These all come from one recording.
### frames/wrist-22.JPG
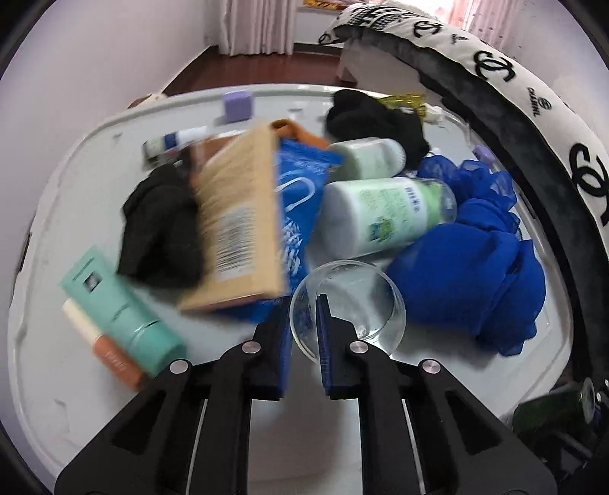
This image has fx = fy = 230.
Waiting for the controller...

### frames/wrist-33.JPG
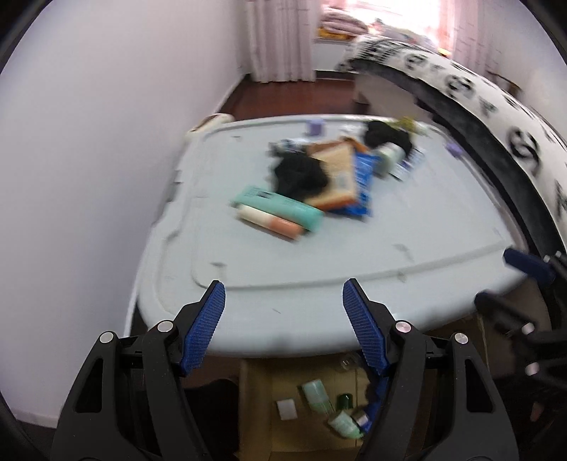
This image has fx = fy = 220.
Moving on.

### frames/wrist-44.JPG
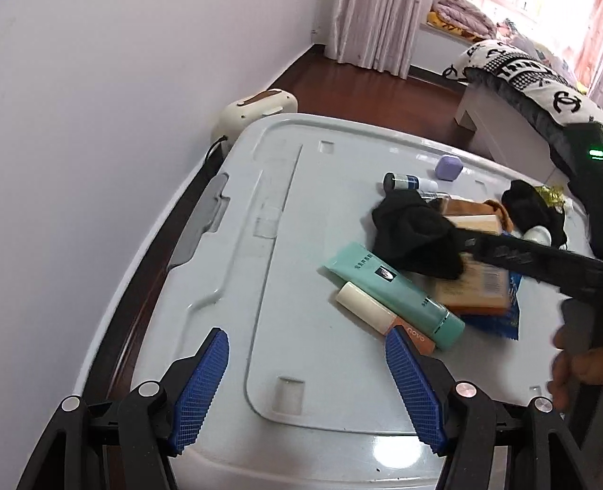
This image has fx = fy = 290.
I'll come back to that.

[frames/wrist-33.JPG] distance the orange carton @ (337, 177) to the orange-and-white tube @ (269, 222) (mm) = 111
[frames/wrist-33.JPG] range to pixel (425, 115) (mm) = 611
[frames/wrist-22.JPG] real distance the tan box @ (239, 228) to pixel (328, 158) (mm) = 79
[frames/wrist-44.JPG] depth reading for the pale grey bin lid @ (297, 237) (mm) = 267
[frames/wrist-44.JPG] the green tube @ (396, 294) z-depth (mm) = 216
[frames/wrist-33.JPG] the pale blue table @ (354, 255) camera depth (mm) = 253
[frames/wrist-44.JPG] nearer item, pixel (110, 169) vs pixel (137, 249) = pixel (110, 169)
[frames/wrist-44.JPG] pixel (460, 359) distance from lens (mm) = 205
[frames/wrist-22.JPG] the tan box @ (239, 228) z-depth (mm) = 117
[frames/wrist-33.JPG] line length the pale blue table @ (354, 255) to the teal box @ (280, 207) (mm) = 109
